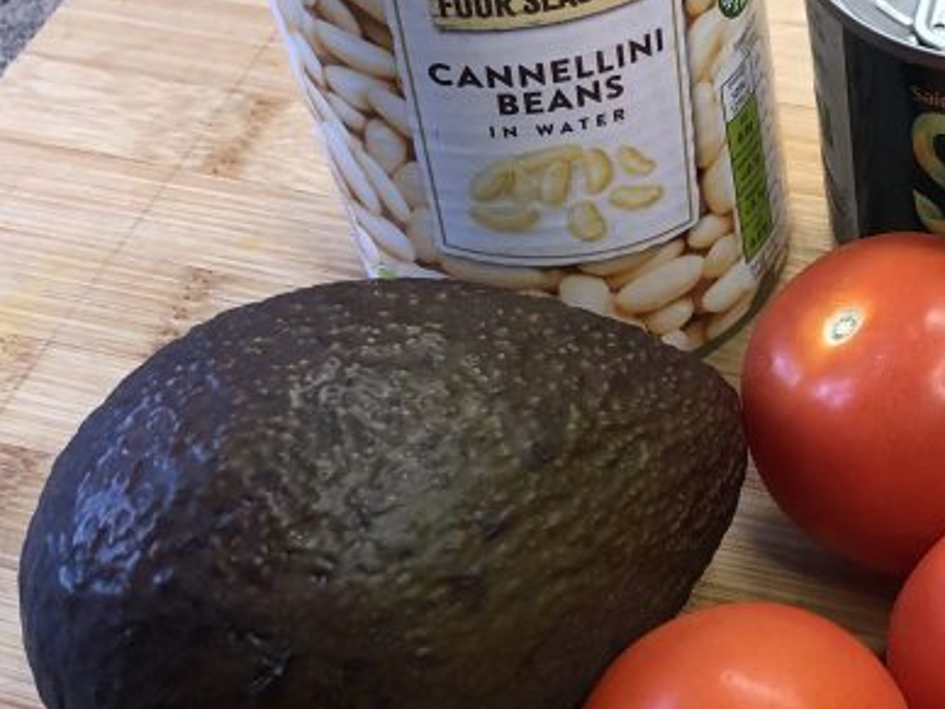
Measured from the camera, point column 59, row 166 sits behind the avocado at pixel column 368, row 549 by 13.9 centimeters.
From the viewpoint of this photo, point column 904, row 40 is 44.8 centimeters away.
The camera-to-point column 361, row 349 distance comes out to 41.6 centimeters.
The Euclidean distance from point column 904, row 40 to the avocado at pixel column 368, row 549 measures 10.8 centimeters.
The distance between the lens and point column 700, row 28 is 45.8 centimeters.
